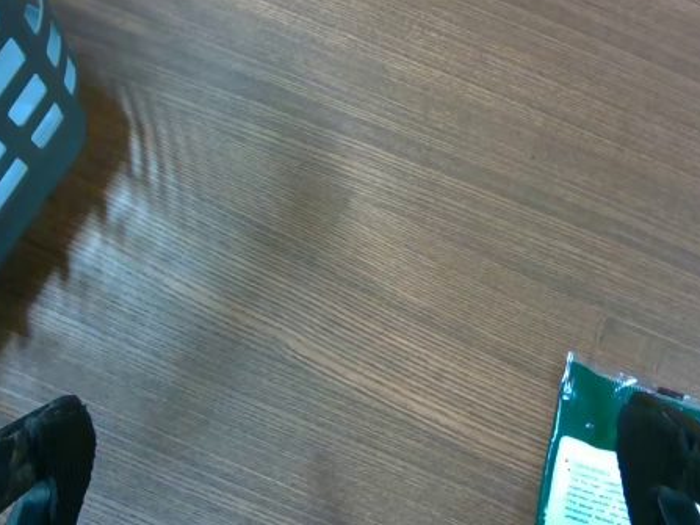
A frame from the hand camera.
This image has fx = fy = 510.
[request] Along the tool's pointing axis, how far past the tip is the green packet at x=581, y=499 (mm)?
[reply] 104 millimetres
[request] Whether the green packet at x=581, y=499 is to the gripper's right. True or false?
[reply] True
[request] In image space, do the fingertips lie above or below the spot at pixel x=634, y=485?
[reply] Above
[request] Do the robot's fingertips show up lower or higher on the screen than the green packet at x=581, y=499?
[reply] Higher
